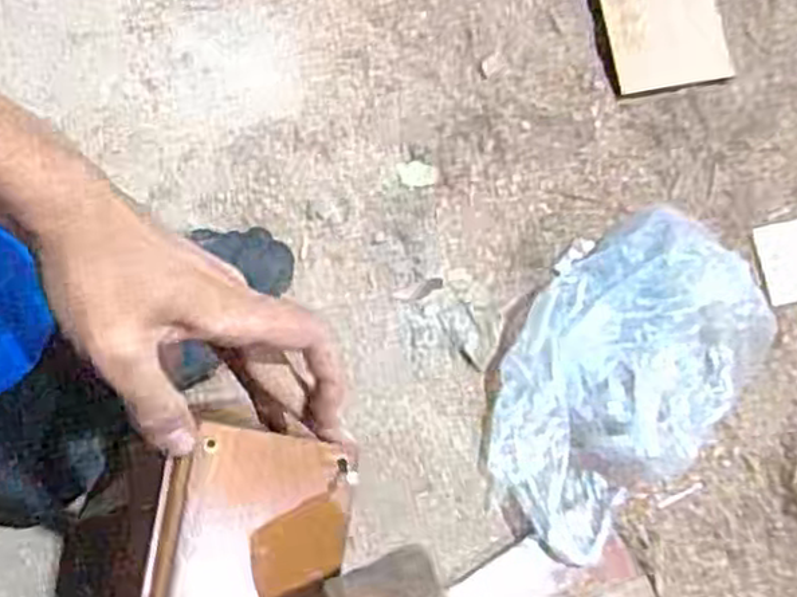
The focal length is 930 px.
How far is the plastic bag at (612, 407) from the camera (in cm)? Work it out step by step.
Edges: (717, 235), (502, 505)
Real span: about 22.1 cm
Apparent span = sqrt((717 - 502)^2 + (505 - 235)^2) = 345 px
Distance = focal length * real span / apparent span = 930 * 22.1 / 345 = 59.6 cm
